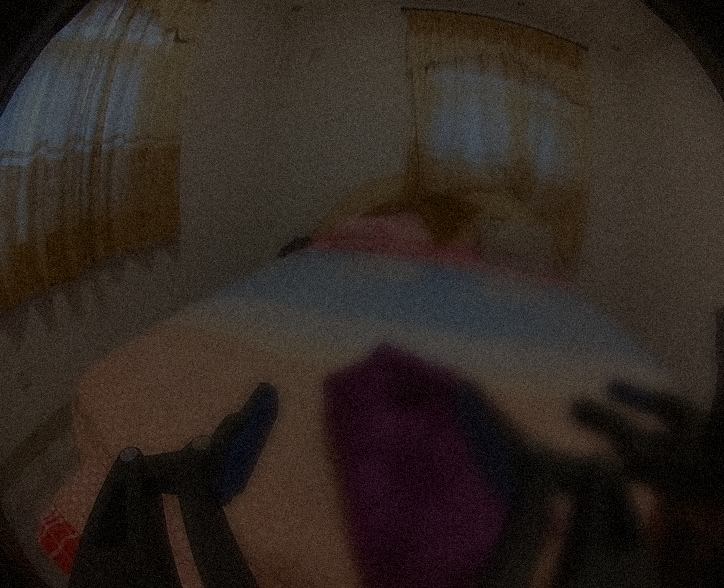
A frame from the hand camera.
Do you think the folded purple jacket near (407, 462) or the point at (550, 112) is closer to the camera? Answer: the folded purple jacket near (407, 462)
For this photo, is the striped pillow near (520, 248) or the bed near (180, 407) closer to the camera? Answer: the bed
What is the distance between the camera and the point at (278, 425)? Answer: 0.37 m
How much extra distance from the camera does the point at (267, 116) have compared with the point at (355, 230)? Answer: 0.31 m
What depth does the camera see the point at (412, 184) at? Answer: 1.71 m
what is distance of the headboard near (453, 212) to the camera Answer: 1.73 m
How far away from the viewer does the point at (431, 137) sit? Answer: 1.57 m
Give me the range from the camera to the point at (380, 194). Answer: 1.85 m
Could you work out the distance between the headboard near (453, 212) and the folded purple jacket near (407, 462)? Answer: 1.78 m
